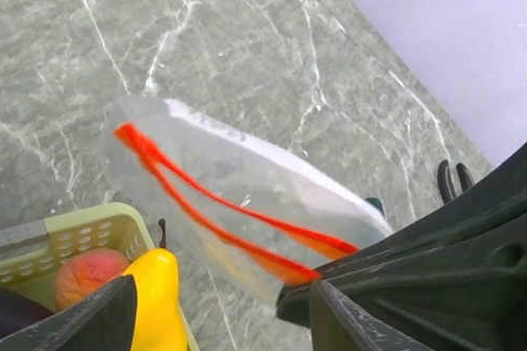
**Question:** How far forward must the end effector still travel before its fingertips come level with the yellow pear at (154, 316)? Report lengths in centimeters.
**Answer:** roughly 5.6 cm

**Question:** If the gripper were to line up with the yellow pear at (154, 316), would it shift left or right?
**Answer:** left

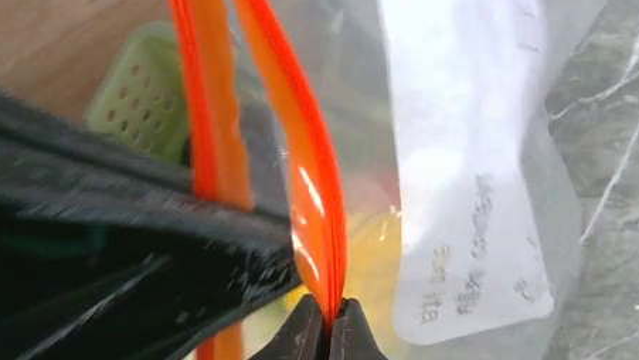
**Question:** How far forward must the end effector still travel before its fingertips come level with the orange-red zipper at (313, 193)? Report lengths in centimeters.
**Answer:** roughly 0.6 cm

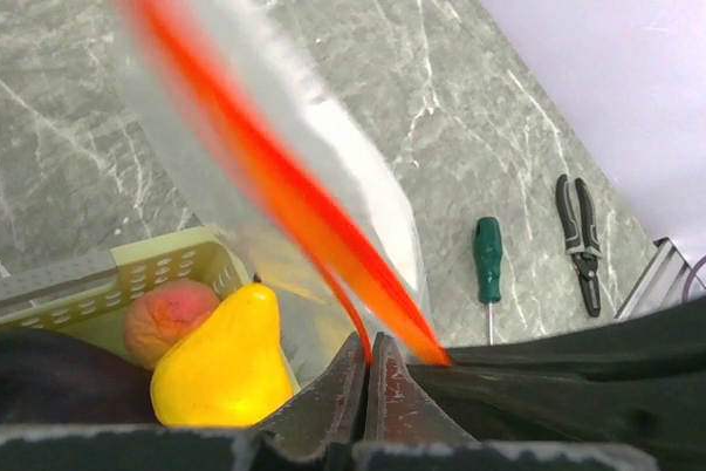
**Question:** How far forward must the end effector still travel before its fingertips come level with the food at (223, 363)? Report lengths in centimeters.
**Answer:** roughly 4.9 cm

